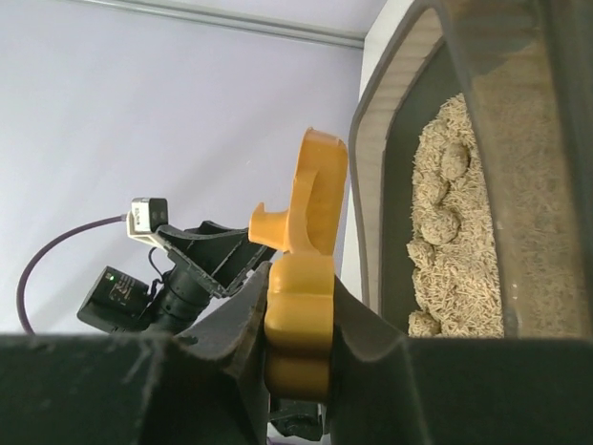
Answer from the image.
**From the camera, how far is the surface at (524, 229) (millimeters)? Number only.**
170

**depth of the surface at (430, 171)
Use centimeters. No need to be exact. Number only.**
40

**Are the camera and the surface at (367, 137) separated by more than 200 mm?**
yes

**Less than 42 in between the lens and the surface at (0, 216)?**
yes

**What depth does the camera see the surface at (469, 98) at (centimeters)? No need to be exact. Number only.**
20

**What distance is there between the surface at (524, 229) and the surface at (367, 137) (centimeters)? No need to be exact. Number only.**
26

